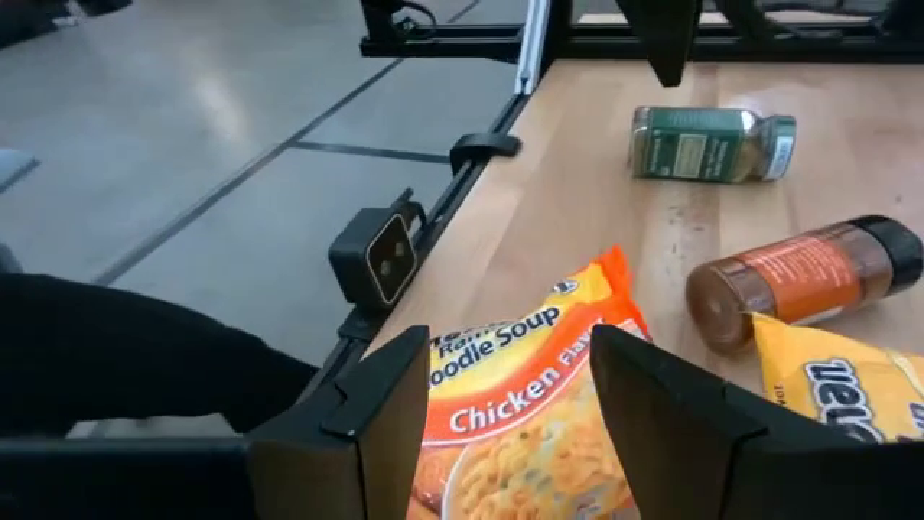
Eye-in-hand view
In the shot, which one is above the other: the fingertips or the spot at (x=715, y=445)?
the fingertips
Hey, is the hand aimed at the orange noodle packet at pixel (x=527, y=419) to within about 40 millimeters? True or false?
false
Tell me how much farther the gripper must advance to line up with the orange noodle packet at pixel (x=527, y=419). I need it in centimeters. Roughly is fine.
4 centimeters
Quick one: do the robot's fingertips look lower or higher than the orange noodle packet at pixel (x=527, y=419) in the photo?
higher
